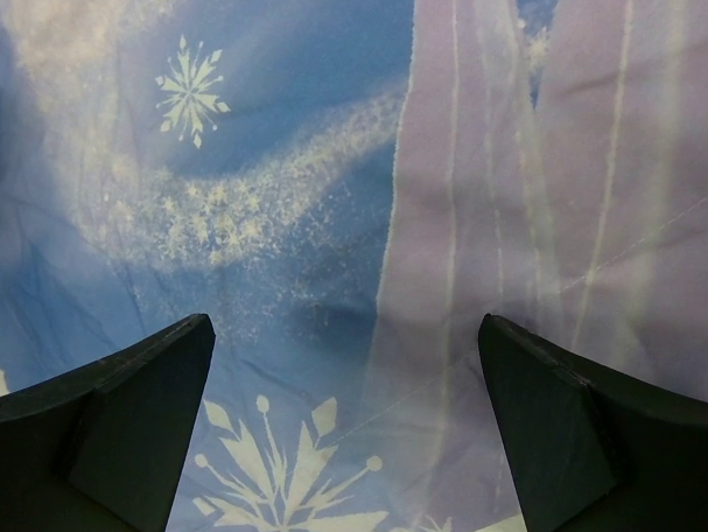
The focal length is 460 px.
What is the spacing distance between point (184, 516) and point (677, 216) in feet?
0.858

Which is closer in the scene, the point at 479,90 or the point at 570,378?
the point at 570,378

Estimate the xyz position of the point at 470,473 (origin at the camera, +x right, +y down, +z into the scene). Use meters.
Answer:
(0.041, 0.072, 0.162)

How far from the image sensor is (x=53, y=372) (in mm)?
290

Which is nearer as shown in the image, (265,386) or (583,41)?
(583,41)

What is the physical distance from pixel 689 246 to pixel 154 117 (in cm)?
20.7

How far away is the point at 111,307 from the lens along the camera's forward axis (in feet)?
0.806

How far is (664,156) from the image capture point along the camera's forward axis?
12.1cm

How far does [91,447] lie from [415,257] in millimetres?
108

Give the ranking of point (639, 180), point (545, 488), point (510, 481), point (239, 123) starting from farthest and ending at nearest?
point (239, 123) → point (510, 481) → point (639, 180) → point (545, 488)

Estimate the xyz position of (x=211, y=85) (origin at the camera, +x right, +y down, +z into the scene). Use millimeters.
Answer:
(-59, -75, 187)

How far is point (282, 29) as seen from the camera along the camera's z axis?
6.57 inches

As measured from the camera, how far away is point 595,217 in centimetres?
13.0

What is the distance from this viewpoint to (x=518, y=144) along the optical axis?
13.6 centimetres

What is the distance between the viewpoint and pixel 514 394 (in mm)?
119

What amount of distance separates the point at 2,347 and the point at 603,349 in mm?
374

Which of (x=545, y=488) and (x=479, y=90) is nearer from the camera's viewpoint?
(x=545, y=488)

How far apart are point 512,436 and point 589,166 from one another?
0.252 ft

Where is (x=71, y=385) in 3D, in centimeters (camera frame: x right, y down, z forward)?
(-5.4, 2.3, 8.6)

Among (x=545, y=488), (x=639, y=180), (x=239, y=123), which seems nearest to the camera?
(x=545, y=488)

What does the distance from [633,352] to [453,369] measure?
54 millimetres

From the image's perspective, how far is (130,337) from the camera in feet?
0.794

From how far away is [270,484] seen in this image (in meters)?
0.210
